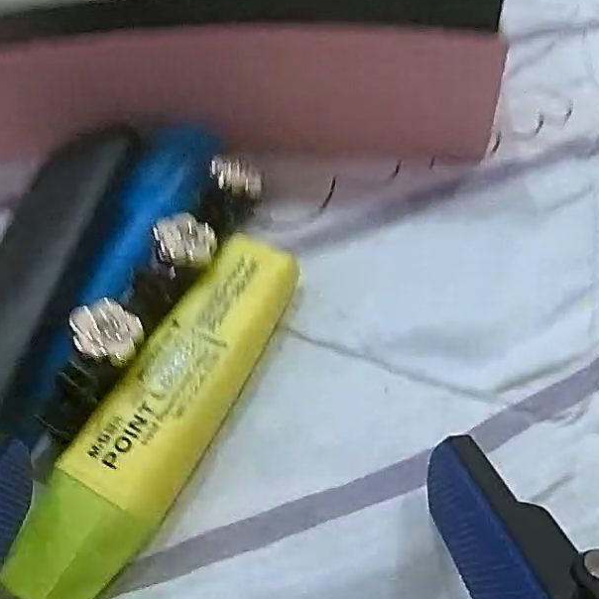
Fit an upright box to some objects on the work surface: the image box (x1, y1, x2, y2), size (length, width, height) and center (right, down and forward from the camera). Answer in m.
1. black hair clip: [37, 299, 146, 447], [0.033, 0.015, 0.019], [-0.048, 0.018, 0.133] m
2. black hair clip: [127, 212, 218, 331], [0.028, 0.014, 0.017], [-0.032, -0.005, 0.149] m

